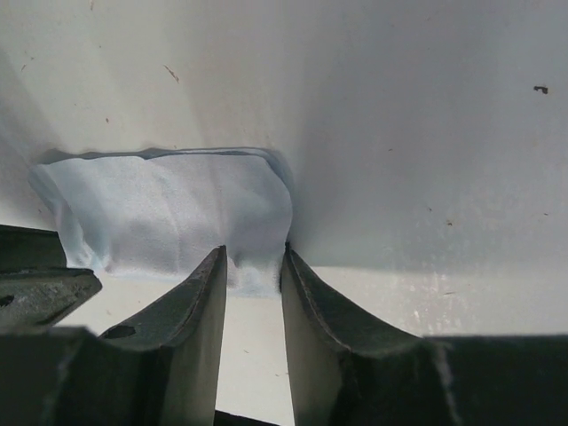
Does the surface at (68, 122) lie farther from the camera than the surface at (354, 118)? Yes.
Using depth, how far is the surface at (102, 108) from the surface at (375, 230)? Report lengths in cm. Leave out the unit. 11
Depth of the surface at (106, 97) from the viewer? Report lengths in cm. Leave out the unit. 14
